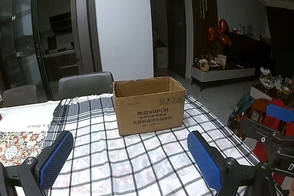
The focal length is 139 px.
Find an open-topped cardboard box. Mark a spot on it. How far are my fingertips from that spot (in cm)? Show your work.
Where the fingertips would meet: at (129, 128), depth ~ 13.1 cm
Open-topped cardboard box: at (149, 106), depth ~ 43.3 cm
Ahead = object depth - fingertip depth = 43.3 - 13.1 = 30.2 cm
Right of the fingertips ~ 6.1 cm
Down from the fingertips ~ 1.0 cm
Distance = sqrt(ahead**2 + right**2 + down**2) = sqrt(30.2**2 + 6.1**2 + 1.0**2) = 30.8 cm
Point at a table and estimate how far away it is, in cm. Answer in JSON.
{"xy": [19, 110], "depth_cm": 68.6}
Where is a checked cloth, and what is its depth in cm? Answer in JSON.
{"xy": [131, 164], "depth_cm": 36.0}
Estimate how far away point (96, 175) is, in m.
0.326
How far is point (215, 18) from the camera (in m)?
2.160
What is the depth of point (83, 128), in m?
0.523
